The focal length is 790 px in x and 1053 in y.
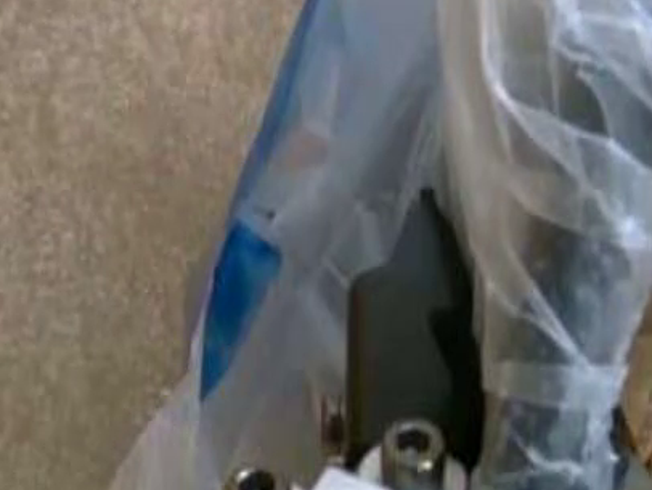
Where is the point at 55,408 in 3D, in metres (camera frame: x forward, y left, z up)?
(0.379, 0.128, -0.059)

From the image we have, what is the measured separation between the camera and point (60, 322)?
1.280 feet

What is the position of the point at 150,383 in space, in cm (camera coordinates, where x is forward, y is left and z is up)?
(38.8, 8.5, -5.1)

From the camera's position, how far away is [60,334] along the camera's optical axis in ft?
1.274

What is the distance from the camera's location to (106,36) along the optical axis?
432 mm

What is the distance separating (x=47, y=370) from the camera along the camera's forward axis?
0.384 m

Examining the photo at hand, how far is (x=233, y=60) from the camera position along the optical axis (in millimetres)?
438

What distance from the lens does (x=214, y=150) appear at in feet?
1.390

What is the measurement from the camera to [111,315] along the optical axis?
0.394 meters

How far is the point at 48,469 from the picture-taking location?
372 mm

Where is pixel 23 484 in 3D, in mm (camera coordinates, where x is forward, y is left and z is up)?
(369, 140, -83)

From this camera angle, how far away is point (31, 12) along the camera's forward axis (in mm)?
431
